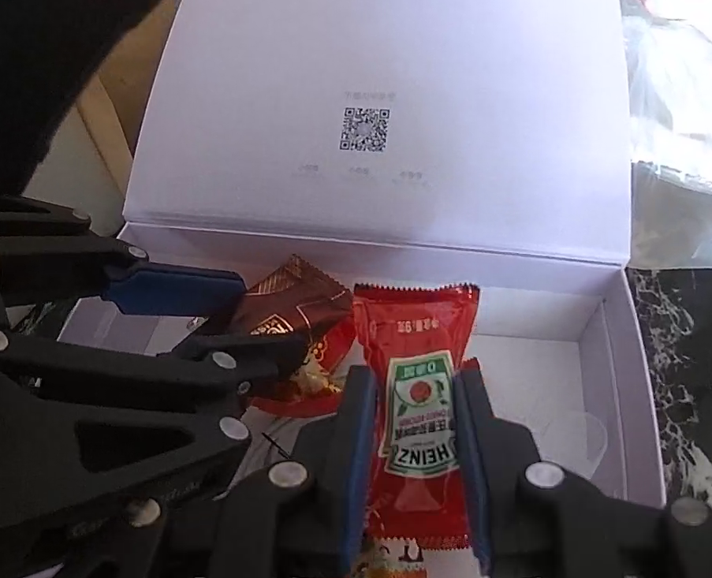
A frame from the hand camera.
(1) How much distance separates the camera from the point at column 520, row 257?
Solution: 180 millimetres.
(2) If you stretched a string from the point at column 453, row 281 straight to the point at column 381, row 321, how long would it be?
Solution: 70 millimetres.
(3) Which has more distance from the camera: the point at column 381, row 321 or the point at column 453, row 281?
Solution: The point at column 453, row 281.
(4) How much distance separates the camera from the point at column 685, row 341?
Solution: 210 millimetres.
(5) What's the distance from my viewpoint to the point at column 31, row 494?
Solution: 57 millimetres.
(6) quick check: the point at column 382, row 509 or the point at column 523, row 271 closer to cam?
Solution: The point at column 382, row 509.
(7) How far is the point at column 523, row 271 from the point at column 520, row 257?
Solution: 8 millimetres.
